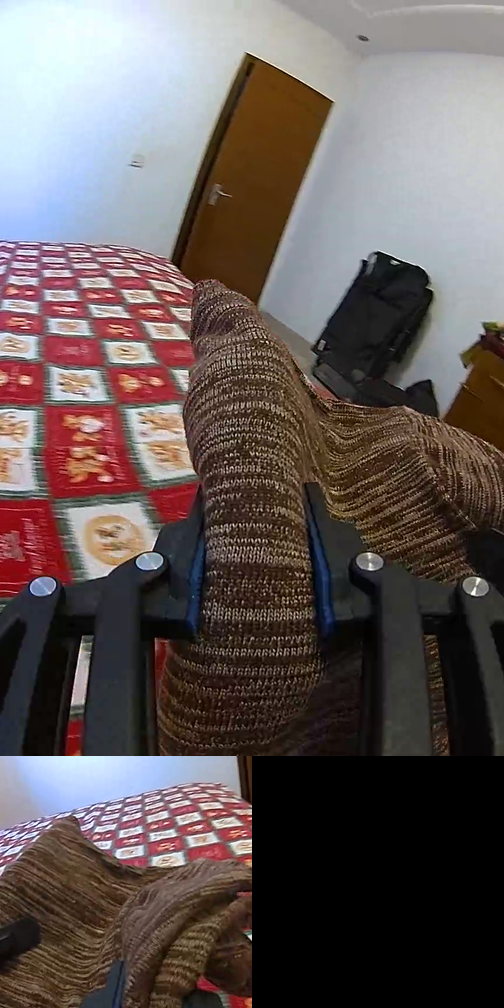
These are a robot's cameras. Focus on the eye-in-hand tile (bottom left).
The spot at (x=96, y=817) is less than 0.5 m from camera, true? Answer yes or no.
No.
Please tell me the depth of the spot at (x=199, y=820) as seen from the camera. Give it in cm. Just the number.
84.6
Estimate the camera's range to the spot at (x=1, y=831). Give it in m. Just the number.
1.615
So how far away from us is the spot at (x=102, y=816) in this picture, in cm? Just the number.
122.7
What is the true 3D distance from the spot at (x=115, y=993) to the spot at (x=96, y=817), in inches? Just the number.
46.2
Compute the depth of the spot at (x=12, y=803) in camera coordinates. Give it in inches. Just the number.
92.1
